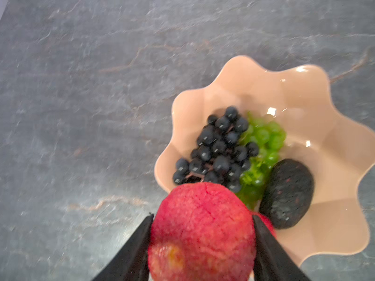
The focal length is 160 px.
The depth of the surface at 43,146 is 37.5cm.
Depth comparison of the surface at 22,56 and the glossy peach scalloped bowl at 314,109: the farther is the surface at 22,56.
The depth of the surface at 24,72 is 43.0cm.
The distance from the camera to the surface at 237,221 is 7.5cm.
